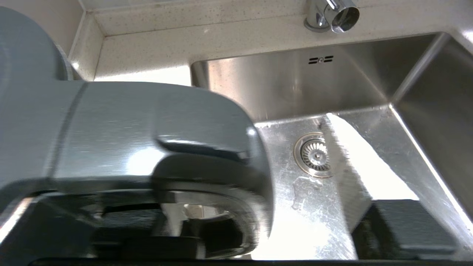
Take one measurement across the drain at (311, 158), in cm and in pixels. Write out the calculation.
Actual size ≈ 10.4 cm
Endpoints: (306, 134), (315, 176)
Size in the image = √((315 − 306)² + (176 − 134)²) = 43 px
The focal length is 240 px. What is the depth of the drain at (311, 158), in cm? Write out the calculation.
Distance = focal length × actual size / size in the image = 240 × 10.4 / 43 = 58.0 cm
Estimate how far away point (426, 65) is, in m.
0.508
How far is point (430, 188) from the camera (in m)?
0.508
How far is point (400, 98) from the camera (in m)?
0.588
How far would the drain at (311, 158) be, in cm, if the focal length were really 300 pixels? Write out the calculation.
Distance = focal length × actual size / size in the image = 300 × 10.4 / 43 = 72.6 cm
